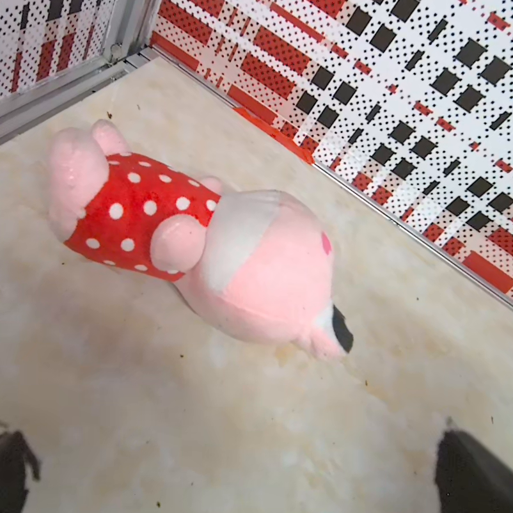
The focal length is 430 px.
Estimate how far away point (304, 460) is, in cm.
26.4
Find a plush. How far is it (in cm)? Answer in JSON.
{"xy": [242, 249], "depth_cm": 24.0}
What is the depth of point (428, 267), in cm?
46.9
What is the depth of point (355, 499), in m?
0.26
